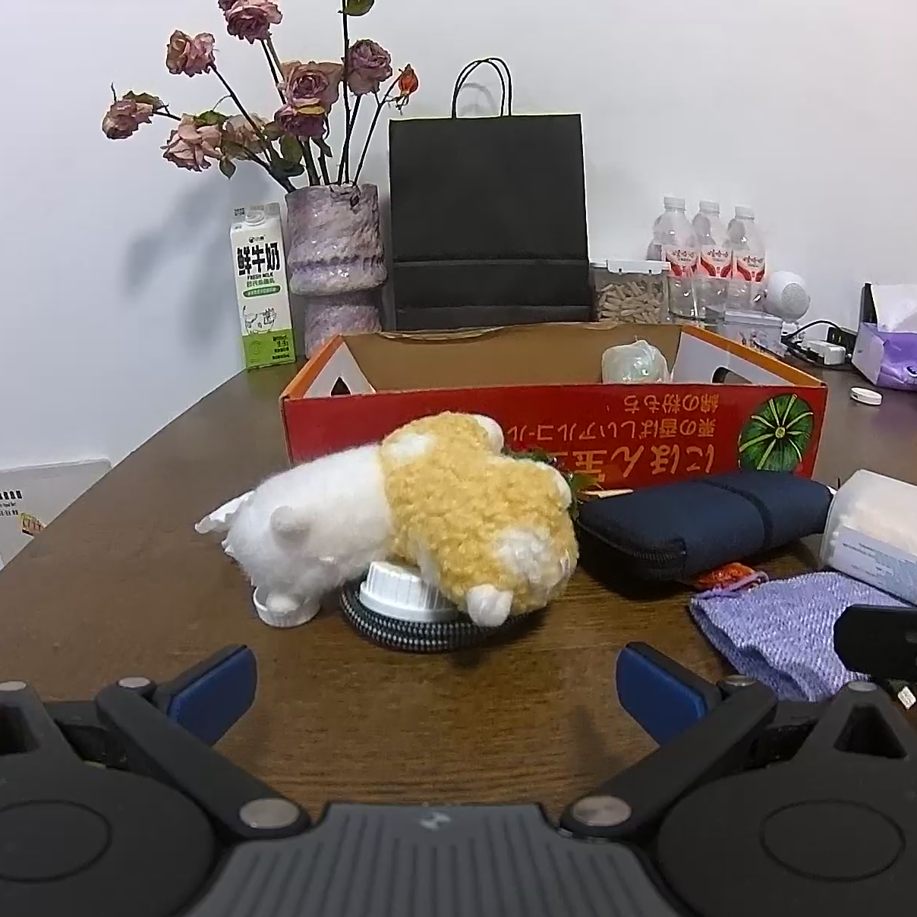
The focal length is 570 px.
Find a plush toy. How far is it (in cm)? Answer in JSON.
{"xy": [435, 498], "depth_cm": 19.8}
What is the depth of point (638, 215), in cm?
73.6
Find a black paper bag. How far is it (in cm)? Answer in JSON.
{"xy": [490, 244], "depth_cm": 67.4}
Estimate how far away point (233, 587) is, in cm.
26.7
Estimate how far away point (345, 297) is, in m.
0.709
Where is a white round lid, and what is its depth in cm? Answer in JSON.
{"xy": [393, 590], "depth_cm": 21.5}
